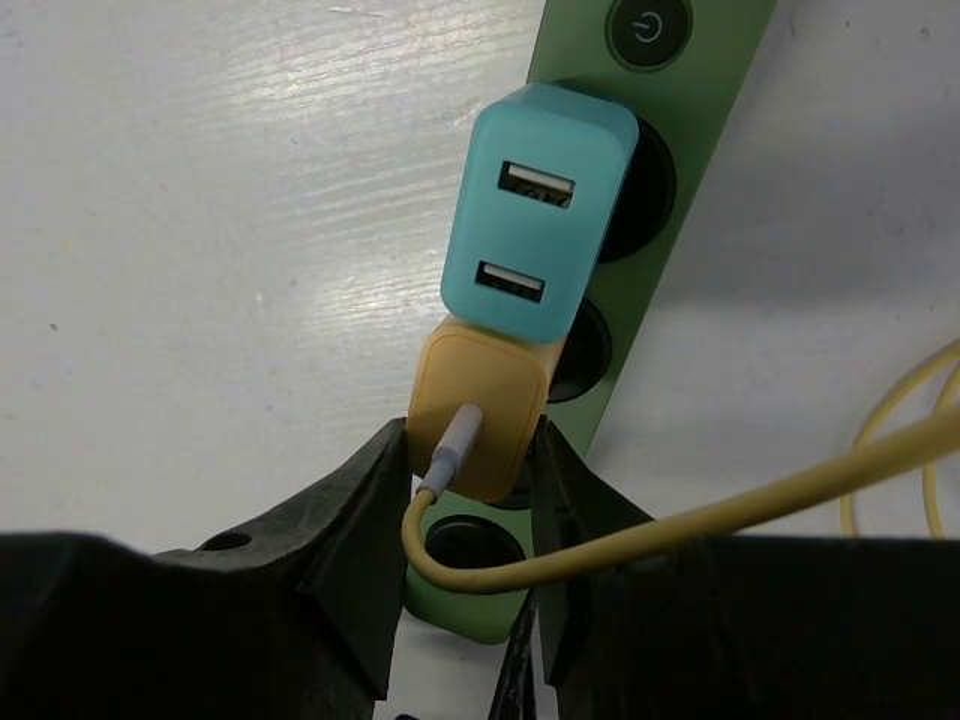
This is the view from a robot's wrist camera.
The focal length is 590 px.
**Question:** Measured only along the gripper's pointing direction, how far away from the fingertips is the strip @ (683, 135)?
(a) 5.1 centimetres
(b) 3.2 centimetres
(c) 8.0 centimetres
(d) 2.0 centimetres
**Answer:** b

**Question:** For the next grasp on the strip @ (683, 135), shift left or shift right?
(a) left
(b) right
**Answer:** b

**Question:** Where does the cyan USB adapter @ (540, 219) sit laterally compared with the fingertips? [centimetres]
**Answer:** Right by 1.4 centimetres.

**Question:** How far off is the yellow plug @ (480, 404) from the hand's fingertips?
(a) 1.0 centimetres
(b) 4.8 centimetres
(c) 1.6 centimetres
(d) 2.8 centimetres
**Answer:** d

